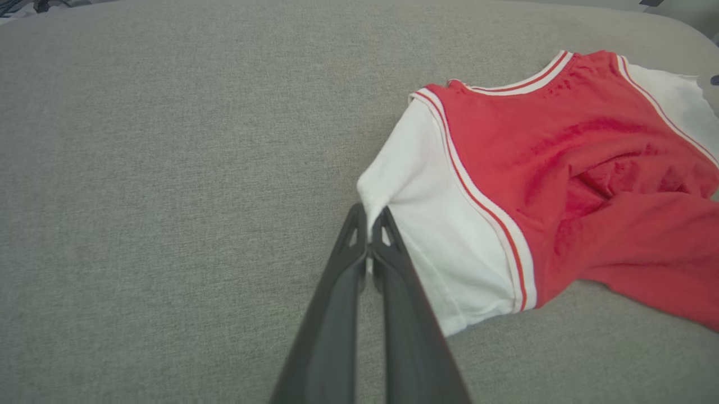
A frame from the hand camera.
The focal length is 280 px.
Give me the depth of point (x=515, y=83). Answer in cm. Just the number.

26.3

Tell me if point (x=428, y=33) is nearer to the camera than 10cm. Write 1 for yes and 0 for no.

0

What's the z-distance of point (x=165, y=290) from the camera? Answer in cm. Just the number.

16.3

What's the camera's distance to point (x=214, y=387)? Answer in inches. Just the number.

5.9

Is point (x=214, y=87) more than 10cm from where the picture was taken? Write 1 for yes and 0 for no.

1

